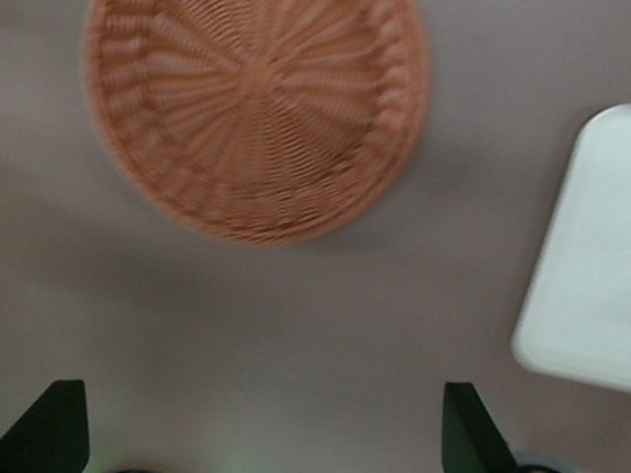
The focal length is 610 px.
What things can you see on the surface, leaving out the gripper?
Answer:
A round woven basket and a white rounded-corner object
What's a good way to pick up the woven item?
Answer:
Grip it gently by its rim
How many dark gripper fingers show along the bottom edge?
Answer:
There are two dark gripper fingers.
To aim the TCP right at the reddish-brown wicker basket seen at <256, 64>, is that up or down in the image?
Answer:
up
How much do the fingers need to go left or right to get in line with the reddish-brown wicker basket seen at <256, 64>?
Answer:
3.8 cm left
